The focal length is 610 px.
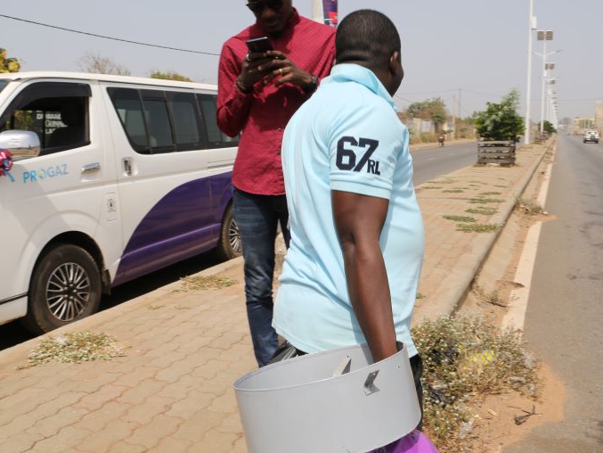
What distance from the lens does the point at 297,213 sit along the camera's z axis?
1.69 m

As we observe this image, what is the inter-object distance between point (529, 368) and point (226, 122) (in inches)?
103

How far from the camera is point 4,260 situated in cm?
409

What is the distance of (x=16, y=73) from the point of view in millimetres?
4696

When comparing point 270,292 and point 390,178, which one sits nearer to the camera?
point 390,178

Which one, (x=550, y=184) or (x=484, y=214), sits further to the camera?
(x=550, y=184)

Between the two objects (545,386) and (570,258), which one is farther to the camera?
(570,258)

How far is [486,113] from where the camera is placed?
859 inches

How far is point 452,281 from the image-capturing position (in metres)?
5.75

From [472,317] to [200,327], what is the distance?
79.5 inches

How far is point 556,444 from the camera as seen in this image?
313 cm

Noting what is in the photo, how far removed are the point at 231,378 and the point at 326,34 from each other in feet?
6.98

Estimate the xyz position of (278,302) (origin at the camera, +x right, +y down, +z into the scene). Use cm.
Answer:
(-7, 23, 181)

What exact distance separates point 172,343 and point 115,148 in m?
1.88

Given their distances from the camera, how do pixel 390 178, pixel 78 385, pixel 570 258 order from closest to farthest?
pixel 390 178
pixel 78 385
pixel 570 258

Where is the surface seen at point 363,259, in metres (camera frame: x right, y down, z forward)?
(0.15, 0.08, 1.46)

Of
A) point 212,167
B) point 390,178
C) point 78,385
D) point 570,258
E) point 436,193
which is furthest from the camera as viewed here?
point 436,193

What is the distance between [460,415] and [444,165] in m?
23.9

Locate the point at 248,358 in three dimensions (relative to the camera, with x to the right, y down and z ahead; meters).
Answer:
(-0.35, 0.86, 3.98)

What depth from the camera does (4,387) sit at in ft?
11.7

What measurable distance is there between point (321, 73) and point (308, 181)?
1.12m

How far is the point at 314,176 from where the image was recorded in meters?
1.58

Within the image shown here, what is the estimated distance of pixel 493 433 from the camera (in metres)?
3.23
